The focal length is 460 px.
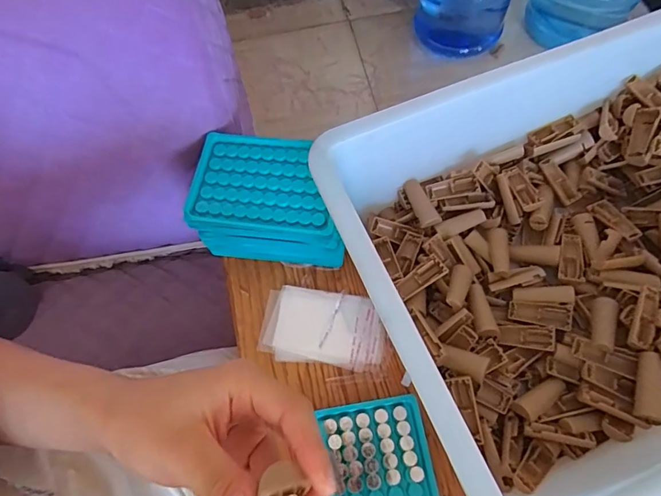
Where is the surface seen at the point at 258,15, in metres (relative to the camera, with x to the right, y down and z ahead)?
(-0.207, -0.669, 1.325)

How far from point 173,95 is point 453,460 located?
36.3cm

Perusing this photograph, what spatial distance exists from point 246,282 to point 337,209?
0.148 metres

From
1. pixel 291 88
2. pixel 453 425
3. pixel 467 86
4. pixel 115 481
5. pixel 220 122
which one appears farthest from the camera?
pixel 291 88

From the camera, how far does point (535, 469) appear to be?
1.121 feet

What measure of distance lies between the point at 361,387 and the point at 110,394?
0.230m

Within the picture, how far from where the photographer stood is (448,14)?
3.754ft

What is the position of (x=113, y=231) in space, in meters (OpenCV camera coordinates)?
(-0.243, -0.018, 0.514)

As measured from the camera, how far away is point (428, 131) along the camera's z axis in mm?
400

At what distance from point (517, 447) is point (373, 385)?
122 mm

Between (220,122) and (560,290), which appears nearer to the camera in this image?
(560,290)

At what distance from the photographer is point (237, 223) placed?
0.405 metres

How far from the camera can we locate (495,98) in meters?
0.403

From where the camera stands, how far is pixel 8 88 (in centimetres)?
37.2

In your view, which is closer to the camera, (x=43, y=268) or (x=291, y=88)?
(x=43, y=268)

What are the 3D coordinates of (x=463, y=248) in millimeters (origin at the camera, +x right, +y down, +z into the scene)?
(123, 0, 426)

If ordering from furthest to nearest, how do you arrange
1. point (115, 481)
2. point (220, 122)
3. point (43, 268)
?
point (43, 268) > point (220, 122) > point (115, 481)

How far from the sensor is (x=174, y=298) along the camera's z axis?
21.73 inches

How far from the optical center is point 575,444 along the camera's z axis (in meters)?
0.349

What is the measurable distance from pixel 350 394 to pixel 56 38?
371 mm

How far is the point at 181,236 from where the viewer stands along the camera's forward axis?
0.555 m

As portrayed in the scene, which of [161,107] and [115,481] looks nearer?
[115,481]

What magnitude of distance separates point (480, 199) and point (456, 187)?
0.025 metres
